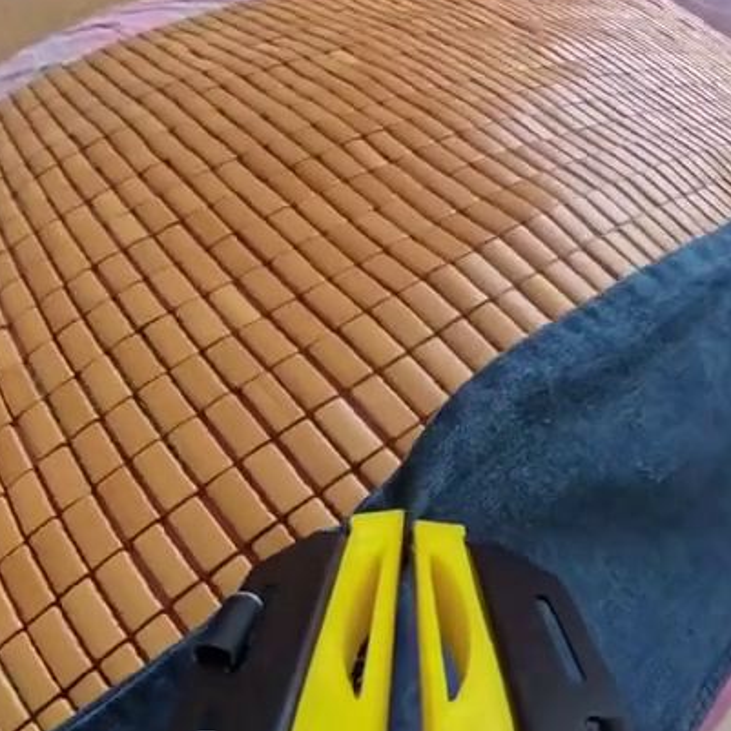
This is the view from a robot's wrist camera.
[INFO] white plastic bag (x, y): can't see any white plastic bag
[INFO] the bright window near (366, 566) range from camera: bright window not visible
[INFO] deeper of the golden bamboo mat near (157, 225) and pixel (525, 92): pixel (525, 92)
